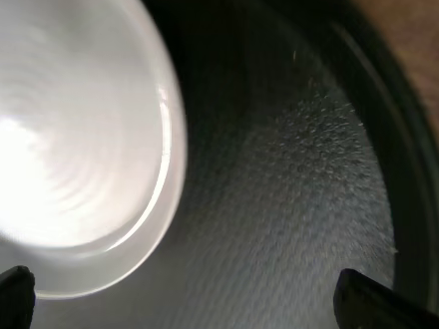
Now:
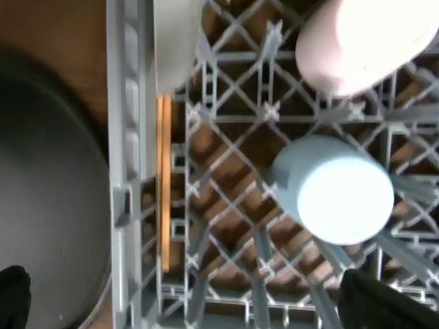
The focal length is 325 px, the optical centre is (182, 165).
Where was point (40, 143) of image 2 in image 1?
[263, 168]
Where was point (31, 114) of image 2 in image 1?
[267, 96]
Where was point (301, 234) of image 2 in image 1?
out of view
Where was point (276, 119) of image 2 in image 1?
out of view
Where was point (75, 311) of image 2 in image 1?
out of view
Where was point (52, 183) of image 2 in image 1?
[256, 255]
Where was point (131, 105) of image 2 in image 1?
out of view
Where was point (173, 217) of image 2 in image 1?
out of view
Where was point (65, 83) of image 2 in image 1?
[395, 45]
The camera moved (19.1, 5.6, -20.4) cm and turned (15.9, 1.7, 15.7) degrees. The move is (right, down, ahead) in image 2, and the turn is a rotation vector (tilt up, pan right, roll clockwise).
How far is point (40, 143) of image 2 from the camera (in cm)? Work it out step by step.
Same point in image 1: (263, 168)
Lens distortion: small
With the camera's turn undone = (263, 168) rotated by (-15.9, -1.7, -15.7) degrees = (266, 237)
Shift in x = 266 - 40 = 226 px
Pixels from centre = 266 - 182 = 84 px
Depth = (focal length * move right - pixels from centre * move ahead) / shift = (325 * 19.1 - 84 * (-20.4)) / 226 = (6207.5 - (-1713.6)) / 226 = 7921.1 / 226 = 35.0 cm
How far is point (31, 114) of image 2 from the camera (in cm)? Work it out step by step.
Same point in image 1: (267, 96)
Lens distortion: small
With the camera's turn undone = (267, 96) rotated by (-15.9, -1.7, -15.7) degrees = (246, 168)
Shift in x = 246 - 31 = 215 px
Pixels from centre = 246 - 182 = 64 px
Depth = (focal length * move right - pixels from centre * move ahead) / shift = (325 * 19.1 - 64 * (-20.4)) / 215 = (6207.5 - (-1305.6)) / 215 = 7513.1 / 215 = 34.9 cm
